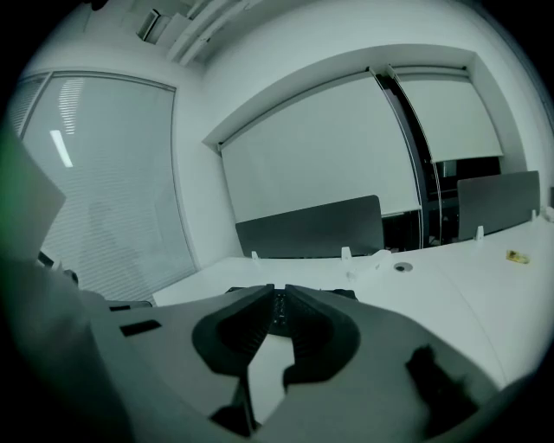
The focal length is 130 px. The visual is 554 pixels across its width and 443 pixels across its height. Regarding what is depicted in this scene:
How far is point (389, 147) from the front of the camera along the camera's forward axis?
504mm

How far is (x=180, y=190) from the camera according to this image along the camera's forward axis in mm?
785

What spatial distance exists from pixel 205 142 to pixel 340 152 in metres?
1.108

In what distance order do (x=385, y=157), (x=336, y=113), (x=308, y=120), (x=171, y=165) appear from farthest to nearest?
1. (x=171, y=165)
2. (x=308, y=120)
3. (x=336, y=113)
4. (x=385, y=157)

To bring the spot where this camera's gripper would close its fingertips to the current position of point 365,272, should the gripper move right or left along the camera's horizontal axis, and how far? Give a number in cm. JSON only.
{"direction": "right", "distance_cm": 29.0}

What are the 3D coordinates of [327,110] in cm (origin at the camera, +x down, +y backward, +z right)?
(-64.9, -61.1, 28.0)

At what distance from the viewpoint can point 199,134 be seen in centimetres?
93.4

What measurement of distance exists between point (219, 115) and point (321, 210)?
109.9cm

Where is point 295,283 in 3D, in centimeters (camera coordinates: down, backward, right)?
(23.6, -46.2, 5.9)

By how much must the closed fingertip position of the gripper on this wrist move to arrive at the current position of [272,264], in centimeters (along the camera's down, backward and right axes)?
(18.4, -57.8, -3.5)

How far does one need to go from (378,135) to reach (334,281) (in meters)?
0.744

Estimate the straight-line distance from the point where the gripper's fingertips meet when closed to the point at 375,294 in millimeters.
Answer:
361

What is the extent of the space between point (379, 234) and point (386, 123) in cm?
59.7

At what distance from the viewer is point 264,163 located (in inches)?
34.52

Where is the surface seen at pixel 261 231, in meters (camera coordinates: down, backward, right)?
(0.063, -0.738, -0.103)

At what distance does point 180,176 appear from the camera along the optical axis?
2.590 ft

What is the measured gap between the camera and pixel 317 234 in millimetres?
583

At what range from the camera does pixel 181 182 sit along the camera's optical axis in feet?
2.601

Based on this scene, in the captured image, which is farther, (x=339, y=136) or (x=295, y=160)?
(x=295, y=160)

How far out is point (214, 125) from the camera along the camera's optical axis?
874 mm

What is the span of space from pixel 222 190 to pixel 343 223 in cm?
99.3

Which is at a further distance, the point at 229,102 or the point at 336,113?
the point at 229,102

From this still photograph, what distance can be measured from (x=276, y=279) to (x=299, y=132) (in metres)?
0.829

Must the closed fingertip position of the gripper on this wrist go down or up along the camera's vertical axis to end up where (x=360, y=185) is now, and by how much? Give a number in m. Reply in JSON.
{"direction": "up", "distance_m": 0.238}

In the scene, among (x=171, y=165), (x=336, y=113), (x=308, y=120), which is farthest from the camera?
(x=171, y=165)

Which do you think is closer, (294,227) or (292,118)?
(294,227)

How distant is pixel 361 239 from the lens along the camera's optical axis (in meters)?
0.491
